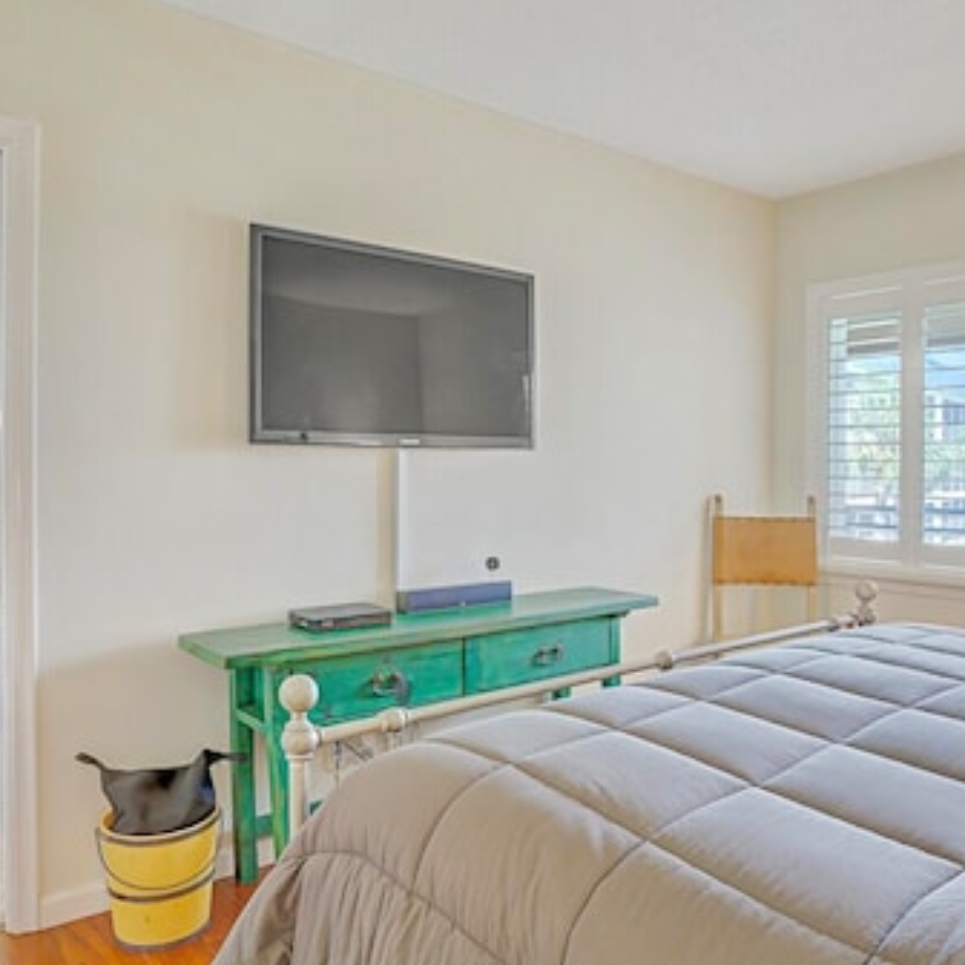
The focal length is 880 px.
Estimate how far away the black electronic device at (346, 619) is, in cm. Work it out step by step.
Endpoints: (287, 623), (393, 612)
Actual size ≈ 30.7 cm
Apparent size = √((393 - 287)² + (623 - 612)²) = 107 px
Distance = focal length × actual size / apparent size = 880 × 30.7 / 107 = 252.5 cm
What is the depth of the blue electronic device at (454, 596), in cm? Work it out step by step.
Endpoints: (394, 603), (513, 590)
Actual size ≈ 39.0 cm
Apparent size = √((513 - 394)² + (603 - 590)²) = 120 px
Distance = focal length × actual size / apparent size = 880 × 39.0 / 120 = 286.0 cm
